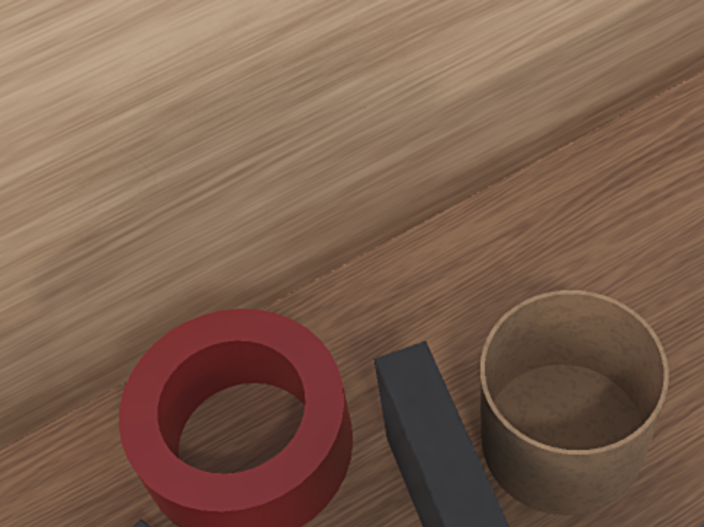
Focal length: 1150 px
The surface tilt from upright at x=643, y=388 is 1 deg.
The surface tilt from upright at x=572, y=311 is 0 deg.
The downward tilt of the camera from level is 56 deg.
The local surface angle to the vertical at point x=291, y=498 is 1 deg.
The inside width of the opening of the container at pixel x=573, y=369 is 9 cm.
